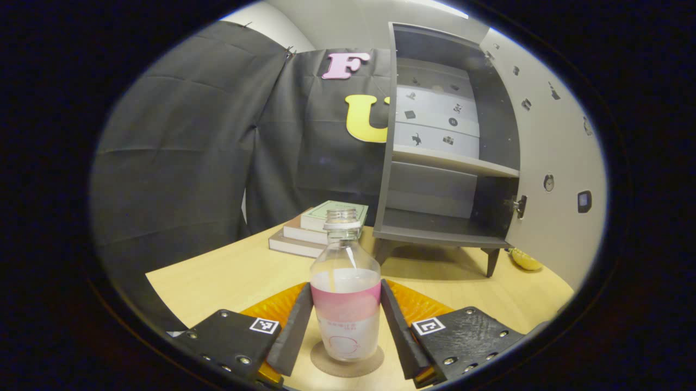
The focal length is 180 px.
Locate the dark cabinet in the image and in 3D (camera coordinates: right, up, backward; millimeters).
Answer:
(435, 233), at (225, -105, -394)

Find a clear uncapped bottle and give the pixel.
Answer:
(345, 304)

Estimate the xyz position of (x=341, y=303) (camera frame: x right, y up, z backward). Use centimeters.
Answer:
(-0.4, -8.8, -10.4)

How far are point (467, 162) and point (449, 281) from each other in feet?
1.187

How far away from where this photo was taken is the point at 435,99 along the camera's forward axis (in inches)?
22.33

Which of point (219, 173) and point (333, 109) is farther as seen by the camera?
point (333, 109)

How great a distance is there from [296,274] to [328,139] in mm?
744

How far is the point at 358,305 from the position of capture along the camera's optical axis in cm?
10.5

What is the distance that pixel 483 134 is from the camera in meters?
0.495

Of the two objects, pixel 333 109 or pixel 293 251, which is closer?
pixel 293 251

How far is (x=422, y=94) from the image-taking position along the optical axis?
58.0 centimetres

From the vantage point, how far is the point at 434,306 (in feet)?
0.274

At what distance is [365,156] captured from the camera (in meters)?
0.836

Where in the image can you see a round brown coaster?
[326, 366]

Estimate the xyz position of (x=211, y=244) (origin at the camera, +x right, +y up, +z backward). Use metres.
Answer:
(-0.722, -0.282, -0.686)

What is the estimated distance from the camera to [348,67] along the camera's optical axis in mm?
826

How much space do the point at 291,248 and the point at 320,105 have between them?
85.4cm

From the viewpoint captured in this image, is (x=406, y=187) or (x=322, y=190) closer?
(x=406, y=187)

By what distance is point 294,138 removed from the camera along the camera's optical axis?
35.00 inches

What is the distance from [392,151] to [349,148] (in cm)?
54.1
